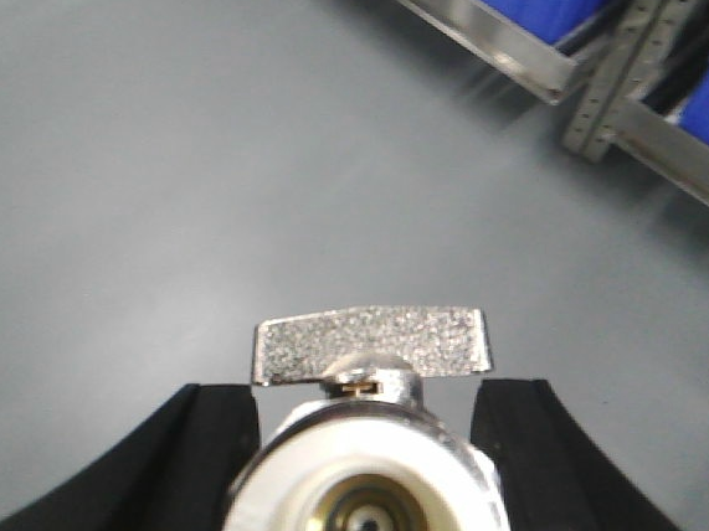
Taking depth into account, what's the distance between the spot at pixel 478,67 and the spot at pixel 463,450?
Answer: 1.56 meters.
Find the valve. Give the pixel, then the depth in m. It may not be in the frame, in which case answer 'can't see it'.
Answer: 368,504, 0.10 meters
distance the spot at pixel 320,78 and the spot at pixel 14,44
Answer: 0.78 meters.
